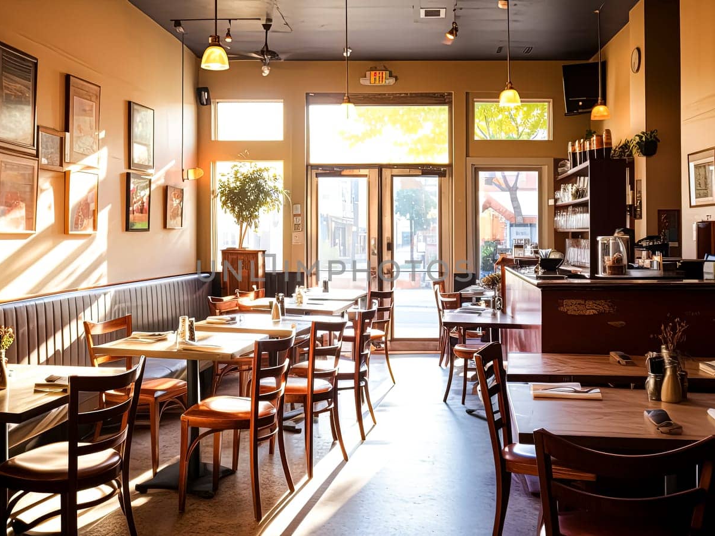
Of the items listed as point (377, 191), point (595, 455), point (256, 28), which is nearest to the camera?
point (595, 455)

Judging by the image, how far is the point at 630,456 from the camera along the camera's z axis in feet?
6.33

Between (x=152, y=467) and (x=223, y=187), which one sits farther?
(x=223, y=187)

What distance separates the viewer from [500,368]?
10.3ft

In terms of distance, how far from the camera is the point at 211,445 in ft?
15.9

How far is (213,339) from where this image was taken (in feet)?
14.2

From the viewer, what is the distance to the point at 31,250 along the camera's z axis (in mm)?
5072

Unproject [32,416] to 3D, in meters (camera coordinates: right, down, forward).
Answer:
(-1.47, 0.67, 2.75)

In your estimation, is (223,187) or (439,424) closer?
(439,424)

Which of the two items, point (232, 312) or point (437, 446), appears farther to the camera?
point (232, 312)

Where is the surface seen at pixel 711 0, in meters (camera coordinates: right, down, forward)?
(3.03, -2.30, 5.45)

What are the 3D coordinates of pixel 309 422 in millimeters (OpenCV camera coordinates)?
(-311, 1002, 4010)

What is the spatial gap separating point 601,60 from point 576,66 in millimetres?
367

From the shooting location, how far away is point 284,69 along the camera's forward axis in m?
9.26

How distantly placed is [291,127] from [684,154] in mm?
5276

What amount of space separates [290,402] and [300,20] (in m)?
5.06

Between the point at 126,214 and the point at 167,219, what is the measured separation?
109cm

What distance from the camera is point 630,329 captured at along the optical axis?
394cm

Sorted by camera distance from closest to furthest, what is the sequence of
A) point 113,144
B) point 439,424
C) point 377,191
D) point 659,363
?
point 659,363 < point 439,424 < point 113,144 < point 377,191

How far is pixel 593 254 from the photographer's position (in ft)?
14.3

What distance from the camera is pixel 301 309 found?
20.8ft

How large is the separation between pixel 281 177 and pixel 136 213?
278 centimetres

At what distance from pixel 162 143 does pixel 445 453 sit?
535 centimetres
